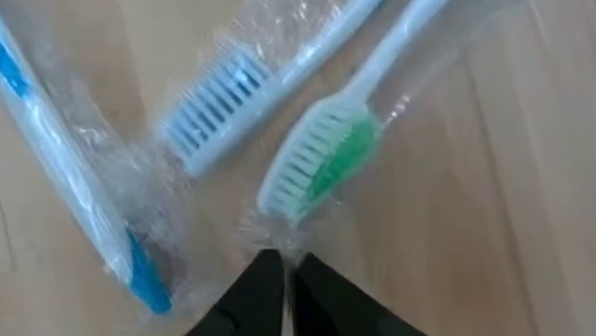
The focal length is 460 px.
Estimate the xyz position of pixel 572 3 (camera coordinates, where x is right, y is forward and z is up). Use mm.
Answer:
(62, 115, 37)

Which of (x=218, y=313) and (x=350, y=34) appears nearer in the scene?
(x=218, y=313)

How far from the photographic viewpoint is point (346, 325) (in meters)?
0.069

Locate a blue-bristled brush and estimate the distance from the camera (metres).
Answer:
(212,111), 0.111 metres

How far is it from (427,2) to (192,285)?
8.6 cm

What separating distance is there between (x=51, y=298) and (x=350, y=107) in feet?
0.290

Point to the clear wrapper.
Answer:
(261, 234)

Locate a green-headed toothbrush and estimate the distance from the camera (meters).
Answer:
(316,165), 0.105 meters

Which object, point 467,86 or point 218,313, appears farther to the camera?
point 467,86

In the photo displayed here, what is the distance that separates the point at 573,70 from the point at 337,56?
54 mm

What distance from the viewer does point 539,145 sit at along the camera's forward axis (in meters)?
0.114

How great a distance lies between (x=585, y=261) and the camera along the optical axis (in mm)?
113

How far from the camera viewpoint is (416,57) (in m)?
0.114

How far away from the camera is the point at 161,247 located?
112 millimetres

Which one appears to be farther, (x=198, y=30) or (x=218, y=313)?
(x=198, y=30)

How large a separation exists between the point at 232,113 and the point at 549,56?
0.244ft

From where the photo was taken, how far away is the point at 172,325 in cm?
11.1

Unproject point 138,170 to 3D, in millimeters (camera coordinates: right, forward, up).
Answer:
(-40, 112, -1)

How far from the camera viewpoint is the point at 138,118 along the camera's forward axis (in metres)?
0.112

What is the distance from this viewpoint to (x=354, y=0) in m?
0.111
